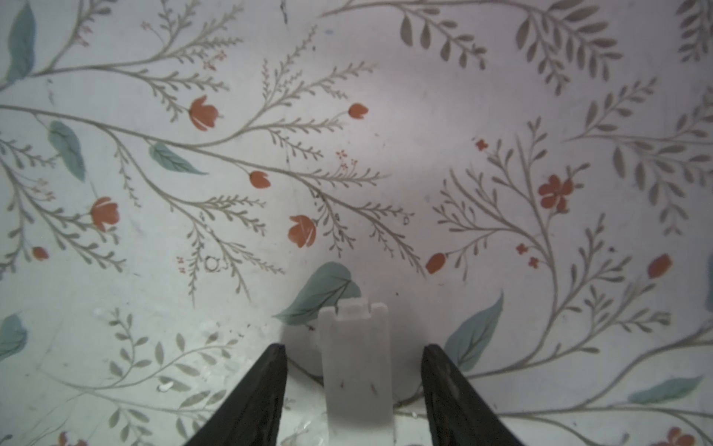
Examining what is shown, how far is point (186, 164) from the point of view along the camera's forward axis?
0.096 m

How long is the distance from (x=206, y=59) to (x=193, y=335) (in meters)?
0.100

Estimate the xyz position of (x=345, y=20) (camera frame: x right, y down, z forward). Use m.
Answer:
(-0.003, -0.068, 0.093)

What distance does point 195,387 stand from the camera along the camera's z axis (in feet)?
0.328

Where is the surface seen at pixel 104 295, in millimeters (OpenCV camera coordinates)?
(-99, 29, 99)

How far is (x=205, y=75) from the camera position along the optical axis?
0.094m

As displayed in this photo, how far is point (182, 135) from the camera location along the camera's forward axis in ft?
0.313

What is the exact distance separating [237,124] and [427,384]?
0.113 m

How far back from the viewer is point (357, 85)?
0.307 feet

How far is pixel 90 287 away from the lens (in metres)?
0.099

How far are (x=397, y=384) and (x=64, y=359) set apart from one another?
0.134m

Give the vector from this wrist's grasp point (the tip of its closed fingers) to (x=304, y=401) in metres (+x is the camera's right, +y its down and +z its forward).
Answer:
(-0.019, 0.019, 0.005)

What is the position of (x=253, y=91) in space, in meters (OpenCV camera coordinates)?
(-0.038, -0.044, 0.094)

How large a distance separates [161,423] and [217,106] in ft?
0.395

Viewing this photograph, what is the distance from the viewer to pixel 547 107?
0.305ft

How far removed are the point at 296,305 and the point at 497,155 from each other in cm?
9.4

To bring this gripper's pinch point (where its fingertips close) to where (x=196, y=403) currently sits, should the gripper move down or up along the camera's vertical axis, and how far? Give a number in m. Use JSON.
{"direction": "down", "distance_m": 0.020}

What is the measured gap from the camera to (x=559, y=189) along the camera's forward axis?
0.310ft

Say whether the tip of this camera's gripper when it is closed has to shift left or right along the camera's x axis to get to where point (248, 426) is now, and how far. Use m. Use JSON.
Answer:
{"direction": "left", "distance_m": 0.027}

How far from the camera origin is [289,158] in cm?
9.5

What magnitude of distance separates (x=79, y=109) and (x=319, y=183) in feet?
0.316

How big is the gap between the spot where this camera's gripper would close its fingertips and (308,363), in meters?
0.018
